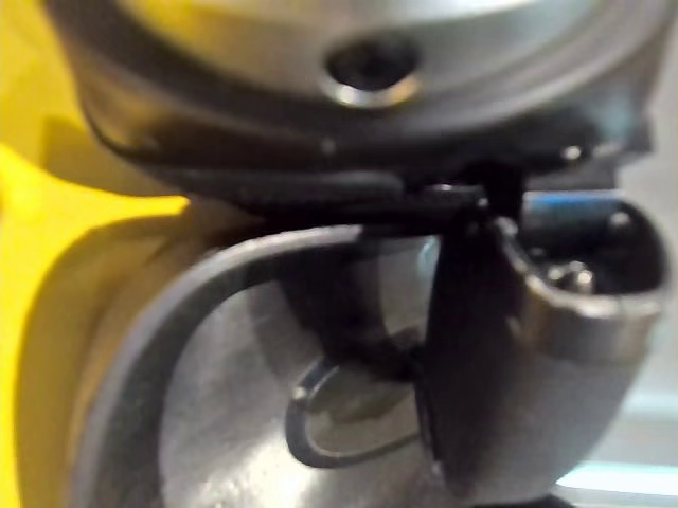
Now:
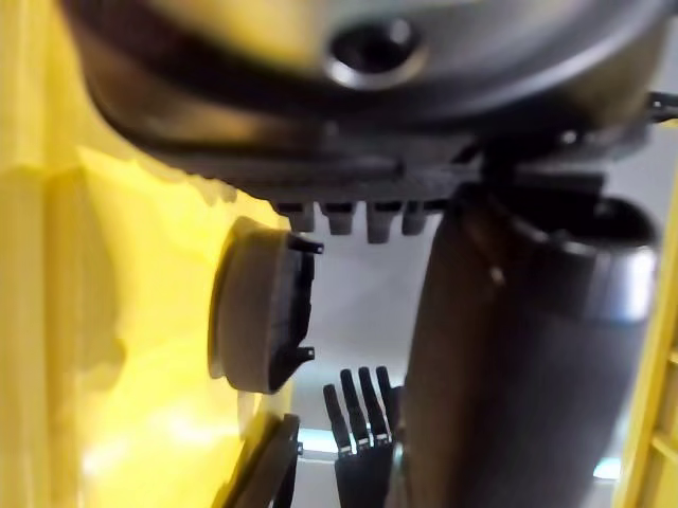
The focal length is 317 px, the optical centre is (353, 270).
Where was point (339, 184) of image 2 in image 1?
on the gripper
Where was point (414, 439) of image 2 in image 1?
on the gripper
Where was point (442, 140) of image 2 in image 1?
on the gripper
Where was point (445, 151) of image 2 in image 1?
on the gripper
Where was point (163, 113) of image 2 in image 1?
moved
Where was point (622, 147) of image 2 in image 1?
on the gripper
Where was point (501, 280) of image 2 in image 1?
on the gripper
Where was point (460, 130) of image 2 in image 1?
on the gripper
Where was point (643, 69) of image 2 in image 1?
on the gripper
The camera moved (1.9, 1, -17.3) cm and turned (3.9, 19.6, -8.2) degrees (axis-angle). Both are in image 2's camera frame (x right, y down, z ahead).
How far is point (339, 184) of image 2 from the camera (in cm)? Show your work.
Same point in image 1: it moves with the camera, so can't triangulate
Depth by eye ≈ 6.5 cm
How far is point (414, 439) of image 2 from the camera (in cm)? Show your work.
Same point in image 1: it moves with the camera, so can't triangulate
Depth by eye ≈ 6.9 cm
